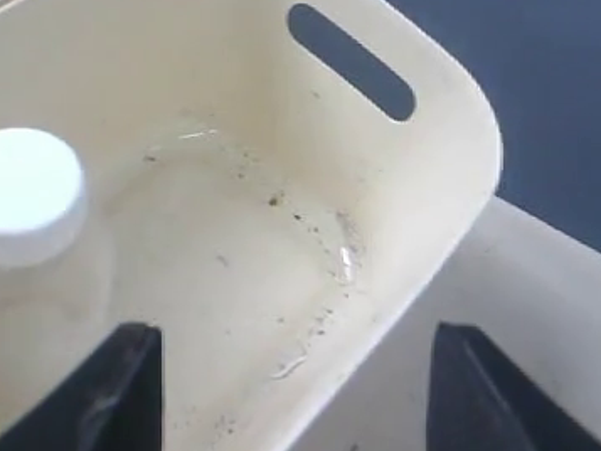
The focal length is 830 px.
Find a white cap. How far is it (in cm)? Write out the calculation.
Pixel: (17, 187)
Opposite edges: (11, 128), (22, 264)
Size in the image = sqrt((22 - 11)^2 + (264 - 128)^2) = 136 px
Actual size ≈ 4.3 cm
Distance from the camera = focal length * actual size / size in the image = 830 * 4.3 / 136 = 26.2 cm
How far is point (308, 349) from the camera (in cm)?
40.5
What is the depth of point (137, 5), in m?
0.358
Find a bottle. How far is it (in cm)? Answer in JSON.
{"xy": [22, 265], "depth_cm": 26.1}
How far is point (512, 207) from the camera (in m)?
0.494
